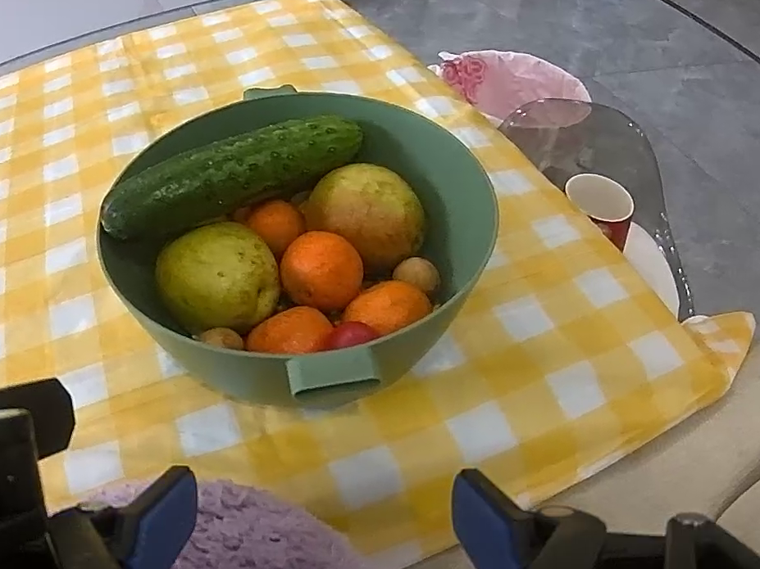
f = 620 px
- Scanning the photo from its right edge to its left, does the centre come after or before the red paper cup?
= after
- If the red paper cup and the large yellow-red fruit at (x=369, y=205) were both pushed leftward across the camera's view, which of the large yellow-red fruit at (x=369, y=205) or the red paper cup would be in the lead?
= the large yellow-red fruit
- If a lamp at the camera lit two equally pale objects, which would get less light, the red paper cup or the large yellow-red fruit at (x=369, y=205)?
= the red paper cup
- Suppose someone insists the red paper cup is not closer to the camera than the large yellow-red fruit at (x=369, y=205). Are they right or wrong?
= right
